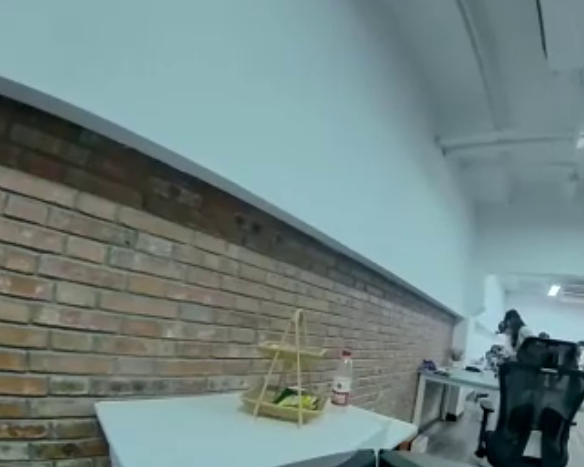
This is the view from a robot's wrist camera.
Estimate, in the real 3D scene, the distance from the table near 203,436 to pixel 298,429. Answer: approximately 25.3 cm
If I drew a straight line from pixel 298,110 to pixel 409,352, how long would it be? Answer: approximately 188.0 cm
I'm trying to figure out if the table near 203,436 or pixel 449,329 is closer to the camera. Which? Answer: the table near 203,436
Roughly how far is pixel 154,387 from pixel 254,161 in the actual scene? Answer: approximately 75.8 cm
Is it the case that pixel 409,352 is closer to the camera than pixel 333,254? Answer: nope
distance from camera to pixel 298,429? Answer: approximately 62.8 cm
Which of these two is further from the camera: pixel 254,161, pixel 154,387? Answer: pixel 254,161
